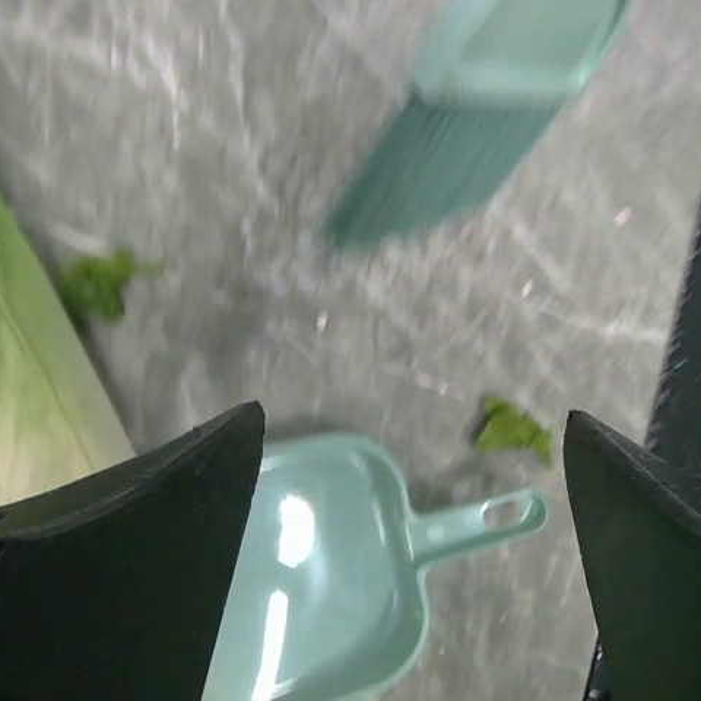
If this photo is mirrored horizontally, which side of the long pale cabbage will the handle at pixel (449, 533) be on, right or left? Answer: Left.
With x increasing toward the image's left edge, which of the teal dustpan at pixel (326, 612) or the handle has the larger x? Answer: The teal dustpan.
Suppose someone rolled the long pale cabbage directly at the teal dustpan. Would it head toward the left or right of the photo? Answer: Right.
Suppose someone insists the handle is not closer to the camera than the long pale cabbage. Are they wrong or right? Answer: Right.
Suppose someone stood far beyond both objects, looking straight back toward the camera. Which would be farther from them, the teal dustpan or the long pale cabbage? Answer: The long pale cabbage.
